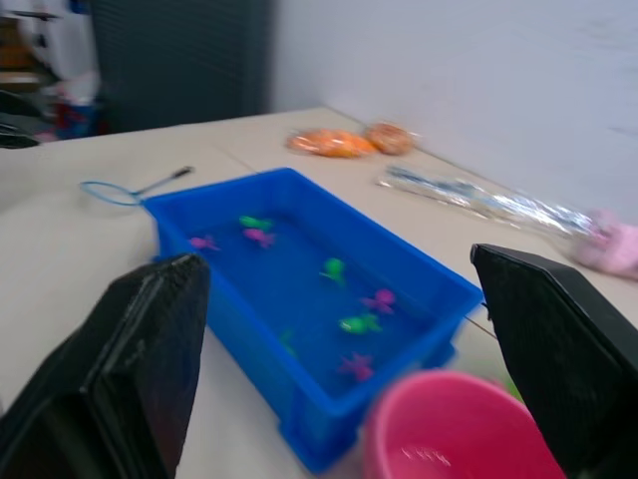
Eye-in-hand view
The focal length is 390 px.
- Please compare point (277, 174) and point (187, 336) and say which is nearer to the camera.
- point (187, 336)
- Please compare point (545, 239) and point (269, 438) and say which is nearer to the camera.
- point (269, 438)
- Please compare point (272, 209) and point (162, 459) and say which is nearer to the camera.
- point (162, 459)
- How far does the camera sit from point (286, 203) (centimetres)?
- 49.0 centimetres
